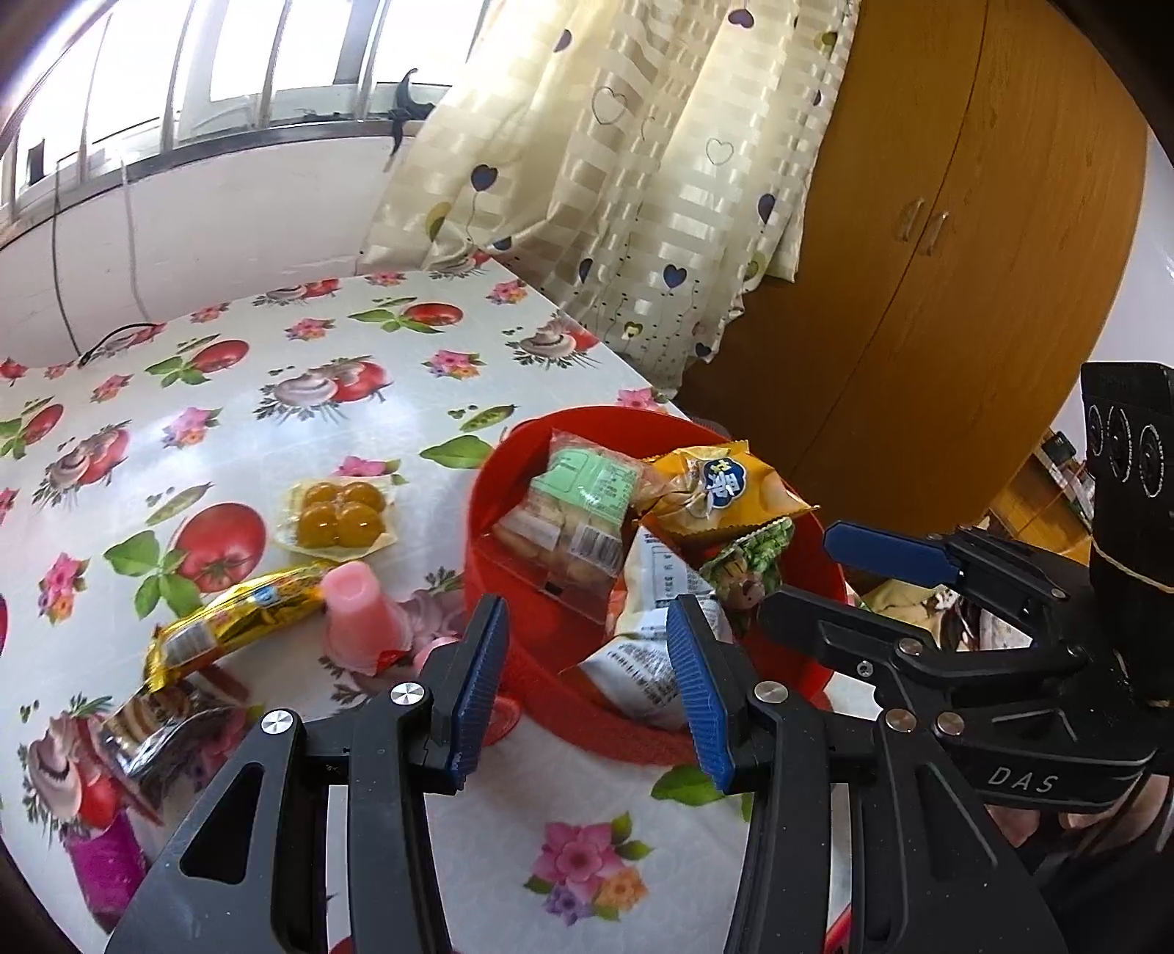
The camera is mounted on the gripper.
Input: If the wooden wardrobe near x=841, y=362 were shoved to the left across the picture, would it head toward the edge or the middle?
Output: the middle
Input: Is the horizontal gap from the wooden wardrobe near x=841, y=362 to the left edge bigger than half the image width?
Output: yes
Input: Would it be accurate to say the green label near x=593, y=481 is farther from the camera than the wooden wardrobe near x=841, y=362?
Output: no
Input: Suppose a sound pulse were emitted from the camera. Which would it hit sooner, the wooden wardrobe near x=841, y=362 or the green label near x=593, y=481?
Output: the green label
